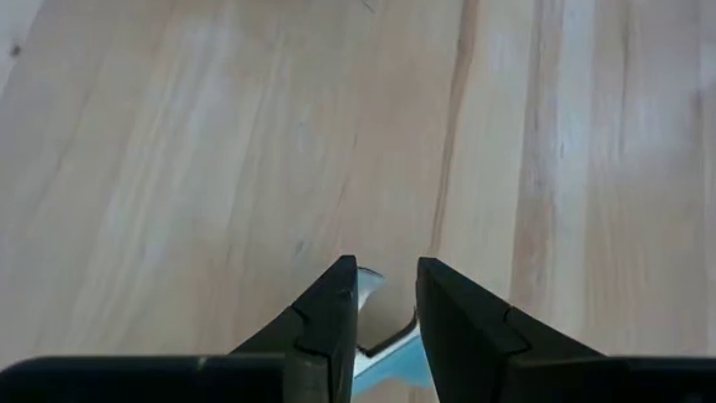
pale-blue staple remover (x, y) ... (383,346)
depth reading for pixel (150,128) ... 16.3 cm
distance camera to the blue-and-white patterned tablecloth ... no blue-and-white patterned tablecloth in view
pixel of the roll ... roll not visible
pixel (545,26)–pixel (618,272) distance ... 15.0 cm
